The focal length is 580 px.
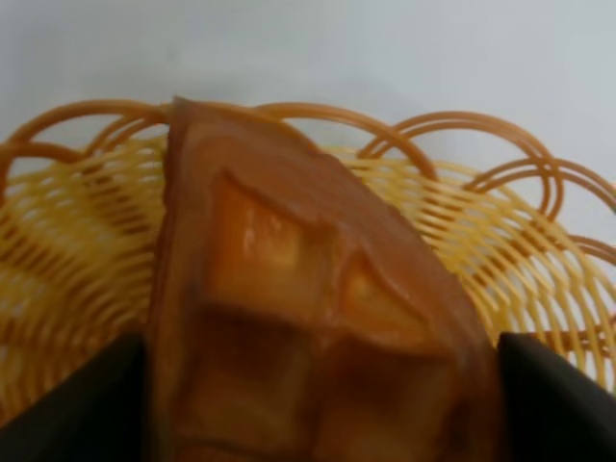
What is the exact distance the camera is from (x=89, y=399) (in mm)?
91

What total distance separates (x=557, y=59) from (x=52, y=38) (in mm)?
158

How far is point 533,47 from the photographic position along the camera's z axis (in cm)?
19.6

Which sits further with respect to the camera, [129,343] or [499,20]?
[499,20]

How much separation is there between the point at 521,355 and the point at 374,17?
4.78 inches

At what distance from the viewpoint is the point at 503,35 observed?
0.639 ft

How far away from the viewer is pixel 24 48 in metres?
0.163

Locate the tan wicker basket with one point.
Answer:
(501, 250)

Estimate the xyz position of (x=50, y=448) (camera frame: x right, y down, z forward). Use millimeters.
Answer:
(-35, 29, 79)

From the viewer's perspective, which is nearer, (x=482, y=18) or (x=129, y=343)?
(x=129, y=343)

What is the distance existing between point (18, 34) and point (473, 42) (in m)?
0.137

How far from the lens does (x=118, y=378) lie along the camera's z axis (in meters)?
0.101

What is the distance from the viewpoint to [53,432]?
83 millimetres

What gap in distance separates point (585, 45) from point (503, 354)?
0.134 meters

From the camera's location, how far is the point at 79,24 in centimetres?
16.8

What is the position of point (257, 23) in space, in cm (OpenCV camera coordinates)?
(-1.6, -6.3, 17.9)

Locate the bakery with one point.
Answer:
[298,317]

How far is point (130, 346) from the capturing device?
0.110 metres
